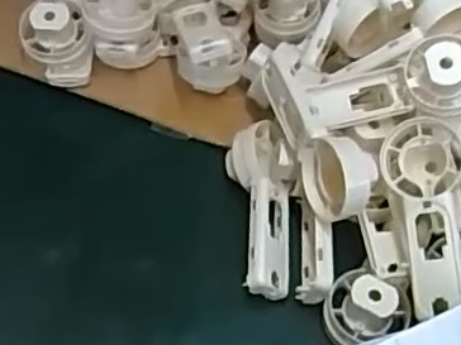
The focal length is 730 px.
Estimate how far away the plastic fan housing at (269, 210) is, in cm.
36.7
